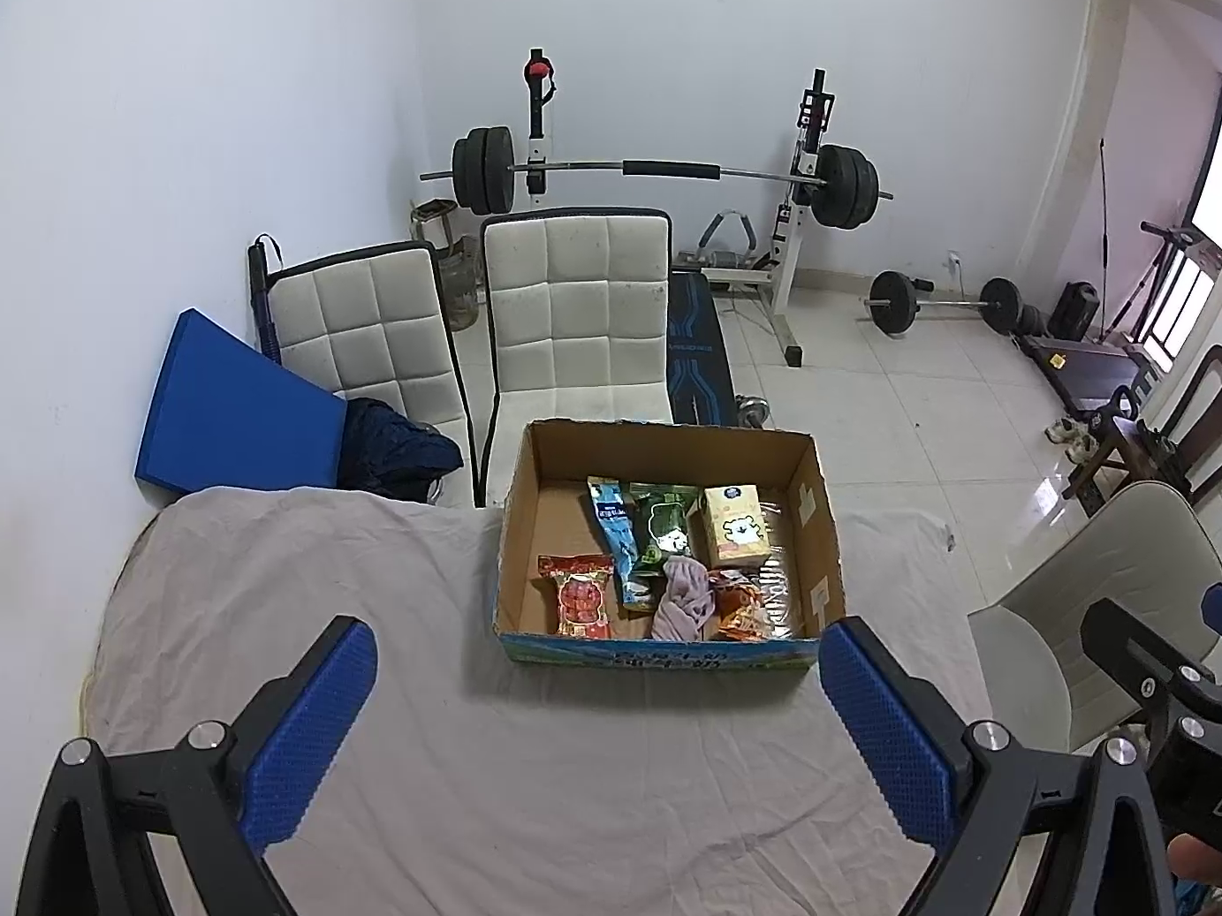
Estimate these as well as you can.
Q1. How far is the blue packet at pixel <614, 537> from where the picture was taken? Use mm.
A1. It's about 597 millimeters away.

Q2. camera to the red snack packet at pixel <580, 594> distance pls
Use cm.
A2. 54.4 centimeters.

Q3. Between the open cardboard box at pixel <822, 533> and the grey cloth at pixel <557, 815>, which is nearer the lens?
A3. Pretty sure it's the grey cloth.

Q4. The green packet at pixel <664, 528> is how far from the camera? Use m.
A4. Approximately 0.589 meters.

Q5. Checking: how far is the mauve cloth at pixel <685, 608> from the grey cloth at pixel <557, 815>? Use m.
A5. Straight line: 0.242 meters.

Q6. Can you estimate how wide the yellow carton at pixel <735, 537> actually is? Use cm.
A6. I'd say 6.9 centimeters.

